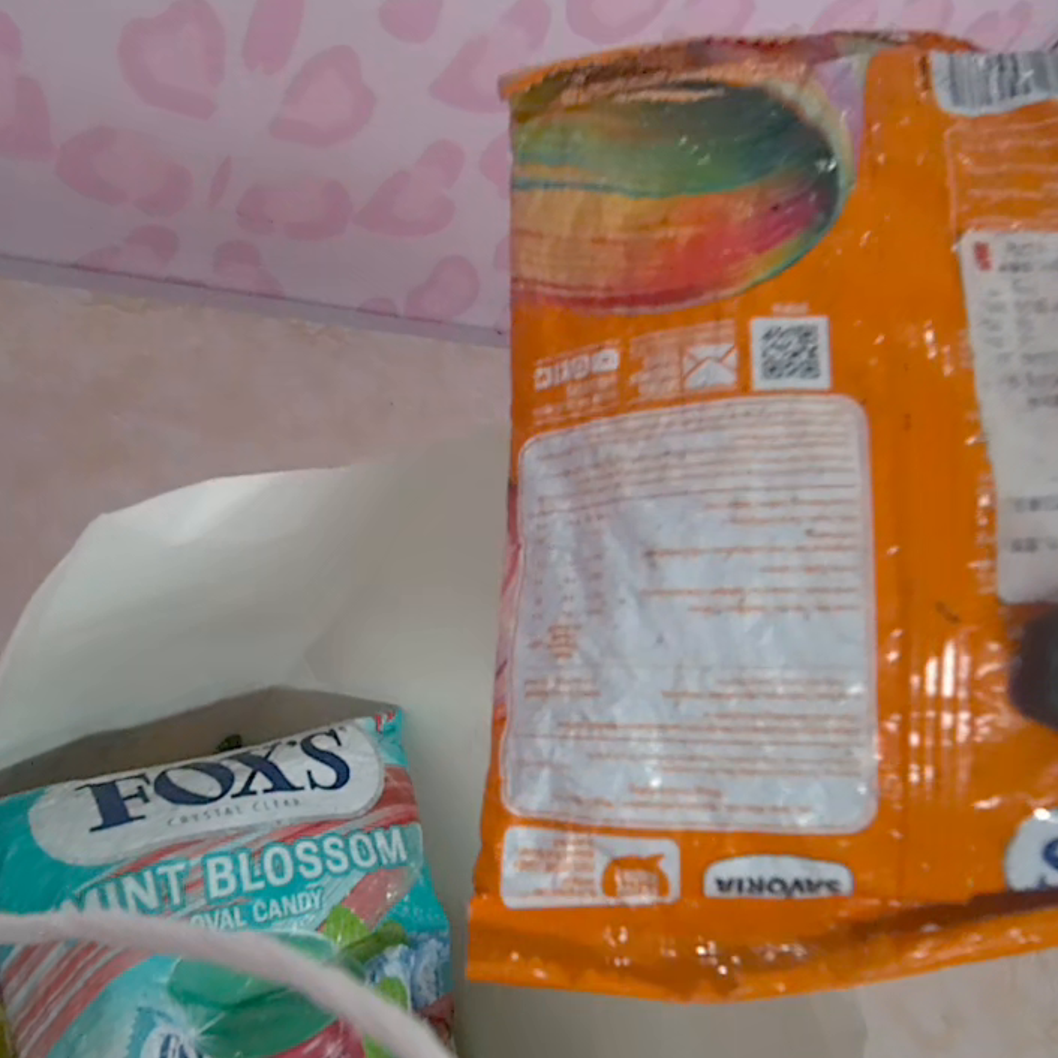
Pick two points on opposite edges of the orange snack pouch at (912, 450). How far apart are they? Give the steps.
Actual span ~ 14.4 cm
Edges: (904, 972), (919, 37)
Span in the image = sqrt((919 - 904)**2 + (972 - 37)**2) = 935 px
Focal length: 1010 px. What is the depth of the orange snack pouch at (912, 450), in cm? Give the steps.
Depth = focal length * actual span / span in the image = 1010 * 14.4 / 935 = 15.6 cm
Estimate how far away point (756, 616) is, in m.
0.151
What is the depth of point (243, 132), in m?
0.586
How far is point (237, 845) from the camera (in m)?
0.234
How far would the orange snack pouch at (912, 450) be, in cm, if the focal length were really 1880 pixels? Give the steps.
Depth = focal length * actual span / span in the image = 1880 * 14.4 / 935 = 29.0 cm
